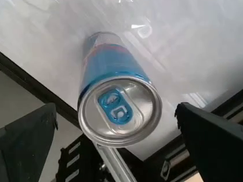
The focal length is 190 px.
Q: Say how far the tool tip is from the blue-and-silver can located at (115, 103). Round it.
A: I'd put it at 0.01 meters.
